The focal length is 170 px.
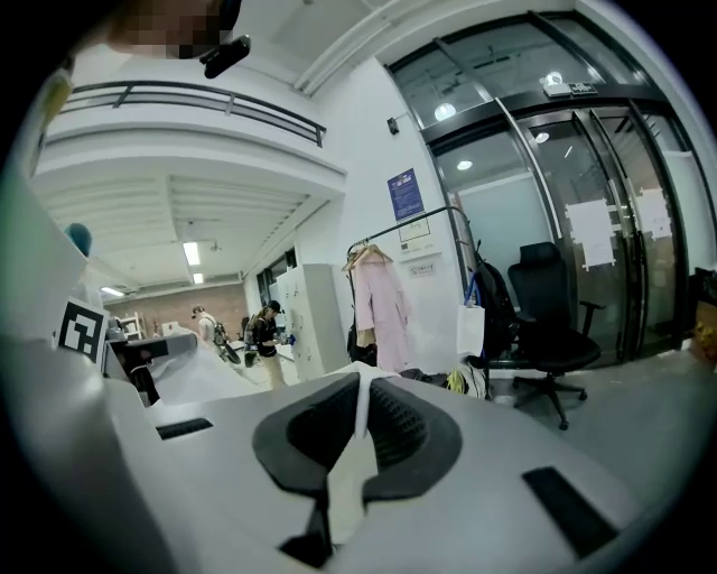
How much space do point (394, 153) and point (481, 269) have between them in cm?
151.8

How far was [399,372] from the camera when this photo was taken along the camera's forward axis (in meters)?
1.331

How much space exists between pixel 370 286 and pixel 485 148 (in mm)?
1939

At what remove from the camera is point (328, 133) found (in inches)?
82.06

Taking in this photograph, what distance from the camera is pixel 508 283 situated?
1.336 meters

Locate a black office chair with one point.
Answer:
(548, 314)

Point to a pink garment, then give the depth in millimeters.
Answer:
(381, 309), 1253 millimeters

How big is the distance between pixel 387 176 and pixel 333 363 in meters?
2.362

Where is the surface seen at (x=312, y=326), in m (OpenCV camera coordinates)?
(-0.645, 0.479, 2.041)

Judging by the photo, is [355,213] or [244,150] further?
[355,213]

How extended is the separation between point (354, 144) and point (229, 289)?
17.241ft

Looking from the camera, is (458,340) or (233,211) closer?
(458,340)

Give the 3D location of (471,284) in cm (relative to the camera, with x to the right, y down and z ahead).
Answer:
(62.5, -2.5, 89.0)

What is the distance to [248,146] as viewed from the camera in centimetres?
109.4

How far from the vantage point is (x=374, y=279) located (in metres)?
1.270

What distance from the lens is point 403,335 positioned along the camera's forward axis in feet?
4.580

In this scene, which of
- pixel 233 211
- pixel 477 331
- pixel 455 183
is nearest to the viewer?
pixel 477 331

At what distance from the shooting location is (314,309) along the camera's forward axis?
2.052 m

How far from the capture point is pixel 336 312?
2.307 m
